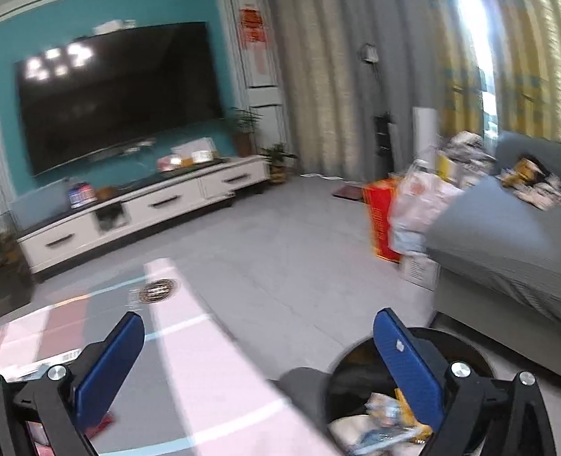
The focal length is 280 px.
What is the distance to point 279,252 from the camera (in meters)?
1.453

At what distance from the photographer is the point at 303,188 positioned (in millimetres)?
2444

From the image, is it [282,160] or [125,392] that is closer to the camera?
[125,392]

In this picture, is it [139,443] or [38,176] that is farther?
[38,176]

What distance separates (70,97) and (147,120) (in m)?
0.679

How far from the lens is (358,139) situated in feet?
7.224

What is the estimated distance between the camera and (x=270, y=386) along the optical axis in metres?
0.295

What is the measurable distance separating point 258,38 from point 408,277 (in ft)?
8.191

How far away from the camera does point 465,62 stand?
3.915ft

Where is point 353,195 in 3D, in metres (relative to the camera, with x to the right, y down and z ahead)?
(0.563, -0.252, 2.070)

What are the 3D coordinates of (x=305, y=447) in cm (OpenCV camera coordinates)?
(2.9, 21.9, 21.3)

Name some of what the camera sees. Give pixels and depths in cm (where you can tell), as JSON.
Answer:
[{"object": "black bin", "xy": [405, 413]}, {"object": "sofa", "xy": [535, 248]}, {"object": "round floor drain", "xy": [157, 290], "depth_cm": 51.0}]

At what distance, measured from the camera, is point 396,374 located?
0.280 ft

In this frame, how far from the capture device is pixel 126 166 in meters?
1.890

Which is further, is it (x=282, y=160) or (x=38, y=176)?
(x=282, y=160)

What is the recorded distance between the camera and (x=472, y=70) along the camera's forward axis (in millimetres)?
1186

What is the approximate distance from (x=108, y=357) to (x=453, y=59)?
1.993 meters

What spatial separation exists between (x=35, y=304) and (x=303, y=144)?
8.861 ft
